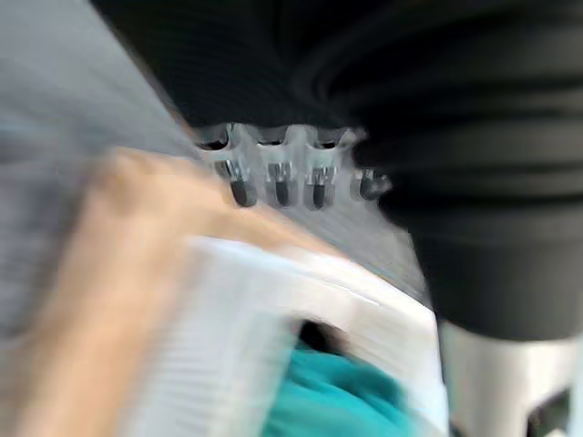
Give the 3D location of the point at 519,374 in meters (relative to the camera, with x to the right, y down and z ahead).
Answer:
(0.090, 0.060, 0.112)

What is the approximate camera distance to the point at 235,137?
10.8 cm

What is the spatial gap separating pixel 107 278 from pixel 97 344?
64 millimetres

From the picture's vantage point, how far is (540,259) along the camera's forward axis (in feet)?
0.270

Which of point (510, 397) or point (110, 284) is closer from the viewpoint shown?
point (510, 397)

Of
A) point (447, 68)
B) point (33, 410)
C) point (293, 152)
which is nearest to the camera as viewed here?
point (447, 68)

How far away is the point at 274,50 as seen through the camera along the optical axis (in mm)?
64

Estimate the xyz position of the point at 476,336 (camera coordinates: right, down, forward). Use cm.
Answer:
(7.2, 4.4, 11.1)

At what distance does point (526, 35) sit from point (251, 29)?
5.3cm

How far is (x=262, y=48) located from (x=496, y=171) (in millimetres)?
60

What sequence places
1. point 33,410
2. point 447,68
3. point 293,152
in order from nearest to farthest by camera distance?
1. point 447,68
2. point 293,152
3. point 33,410

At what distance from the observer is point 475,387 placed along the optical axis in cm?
12.3

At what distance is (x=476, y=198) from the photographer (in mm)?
66

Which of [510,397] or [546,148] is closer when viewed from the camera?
[546,148]

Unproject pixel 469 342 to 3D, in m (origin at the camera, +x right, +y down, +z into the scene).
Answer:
(0.072, 0.049, 0.116)

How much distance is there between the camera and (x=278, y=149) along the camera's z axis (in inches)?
5.00

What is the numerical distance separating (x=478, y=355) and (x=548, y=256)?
57mm

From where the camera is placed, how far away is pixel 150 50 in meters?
0.070

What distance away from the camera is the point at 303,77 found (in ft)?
0.223

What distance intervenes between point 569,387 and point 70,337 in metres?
0.376

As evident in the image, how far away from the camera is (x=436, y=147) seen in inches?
2.48

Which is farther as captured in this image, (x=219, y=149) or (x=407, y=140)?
(x=219, y=149)
